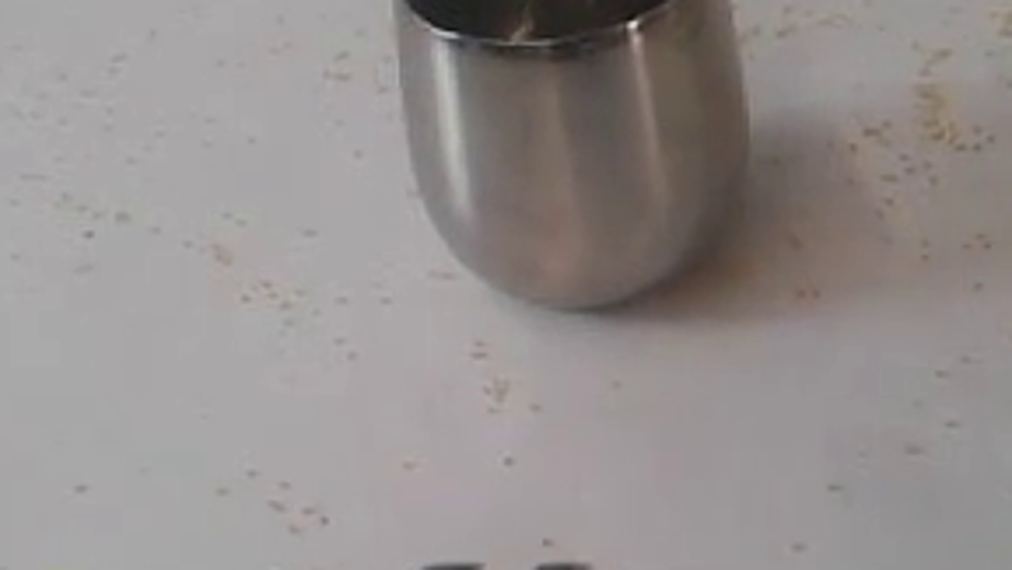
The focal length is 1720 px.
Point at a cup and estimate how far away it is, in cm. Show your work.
Position in the image: (569, 92)
Endpoints: (408, 117), (741, 73)
Size in the image = √((741 - 408)² + (117 - 73)²) = 336 px
True size ≈ 6.9 cm
Depth = focal length × true size / size in the image = 1720 × 6.9 / 336 = 35.3 cm
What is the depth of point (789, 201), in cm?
39.6
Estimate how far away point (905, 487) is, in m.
0.321
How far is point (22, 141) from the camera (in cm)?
46.8
